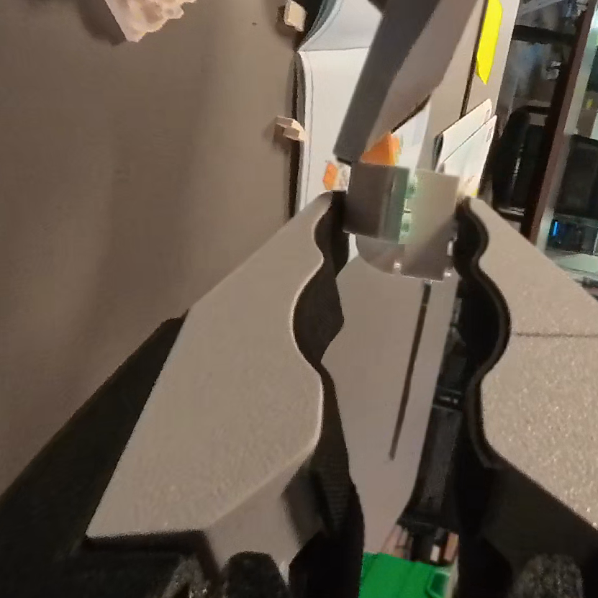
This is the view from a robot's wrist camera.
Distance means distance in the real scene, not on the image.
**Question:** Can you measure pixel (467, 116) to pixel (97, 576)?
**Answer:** Best guess: 20.7 inches.

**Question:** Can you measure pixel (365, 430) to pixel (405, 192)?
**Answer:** Best guess: 16.0 inches.

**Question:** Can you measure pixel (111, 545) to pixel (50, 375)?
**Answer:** Best guess: 4.8 inches.

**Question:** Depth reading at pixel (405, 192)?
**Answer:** I'd estimate 4.6 inches.

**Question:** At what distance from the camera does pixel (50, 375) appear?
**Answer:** 7.2 inches, roughly.

